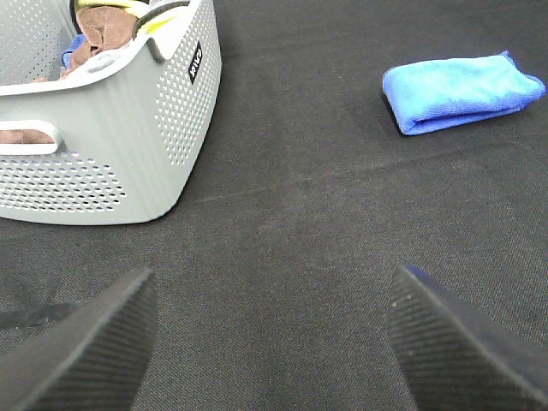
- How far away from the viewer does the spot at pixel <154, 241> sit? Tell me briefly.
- The range from the camera to the spot at pixel <154, 241> is 43.7 cm.
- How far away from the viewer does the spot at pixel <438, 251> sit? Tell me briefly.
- The range from the camera to the spot at pixel <438, 251> is 40.9 cm.
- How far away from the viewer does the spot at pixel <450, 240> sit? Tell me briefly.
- The range from the camera to the spot at pixel <450, 240> is 41.6 cm.
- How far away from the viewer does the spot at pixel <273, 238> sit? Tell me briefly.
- The range from the camera to the spot at pixel <273, 238> is 43.0 cm.
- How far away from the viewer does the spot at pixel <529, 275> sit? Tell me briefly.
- The range from the camera to the spot at pixel <529, 275> is 38.7 cm.
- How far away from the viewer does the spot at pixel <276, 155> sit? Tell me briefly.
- The range from the camera to the spot at pixel <276, 155> is 50.8 cm.
